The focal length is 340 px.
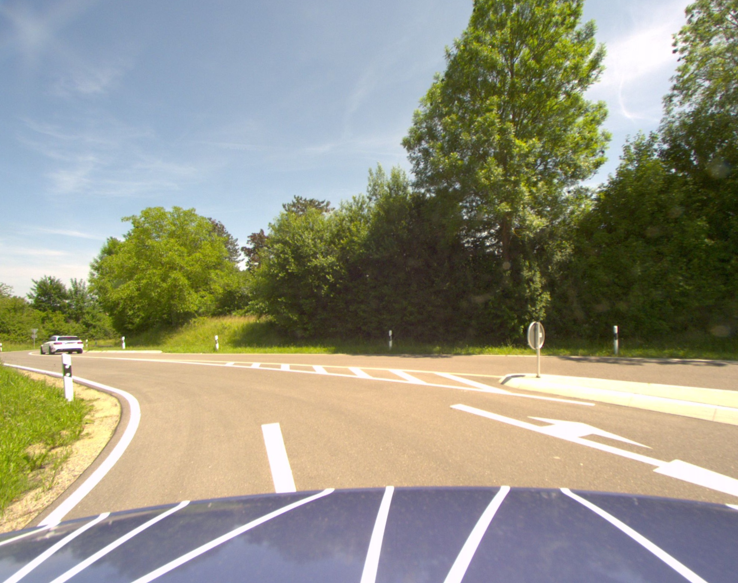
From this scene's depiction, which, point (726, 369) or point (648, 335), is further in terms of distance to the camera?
point (648, 335)

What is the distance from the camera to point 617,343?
44.2 feet

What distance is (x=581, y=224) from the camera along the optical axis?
15183mm

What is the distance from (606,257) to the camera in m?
14.0

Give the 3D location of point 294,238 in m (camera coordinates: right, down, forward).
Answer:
(-4.71, -3.30, 22.60)

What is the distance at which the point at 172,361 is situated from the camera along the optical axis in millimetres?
16378

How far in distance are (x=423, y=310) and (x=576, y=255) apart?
7.87 m

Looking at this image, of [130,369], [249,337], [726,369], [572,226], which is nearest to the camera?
[726,369]

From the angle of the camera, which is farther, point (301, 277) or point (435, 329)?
point (301, 277)

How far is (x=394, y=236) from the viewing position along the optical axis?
61.3ft

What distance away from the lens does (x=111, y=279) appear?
122 feet

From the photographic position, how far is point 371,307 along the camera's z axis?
19.6 m

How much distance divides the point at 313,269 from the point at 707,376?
18.8 meters

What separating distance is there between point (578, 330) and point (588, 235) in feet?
16.6

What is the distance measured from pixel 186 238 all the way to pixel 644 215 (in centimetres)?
3288

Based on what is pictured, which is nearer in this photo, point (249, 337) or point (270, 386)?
point (270, 386)

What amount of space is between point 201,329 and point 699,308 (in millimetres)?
31208

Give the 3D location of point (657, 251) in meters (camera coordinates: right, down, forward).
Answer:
(11.63, -1.59, 13.10)

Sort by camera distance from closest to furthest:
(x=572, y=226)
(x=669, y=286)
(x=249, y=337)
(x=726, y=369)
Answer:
(x=726, y=369) < (x=669, y=286) < (x=572, y=226) < (x=249, y=337)

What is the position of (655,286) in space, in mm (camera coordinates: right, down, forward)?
(11518, -214, 12996)

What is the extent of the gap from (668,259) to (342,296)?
50.9 feet

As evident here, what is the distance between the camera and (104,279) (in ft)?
120

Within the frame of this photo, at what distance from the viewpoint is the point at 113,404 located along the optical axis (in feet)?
24.6
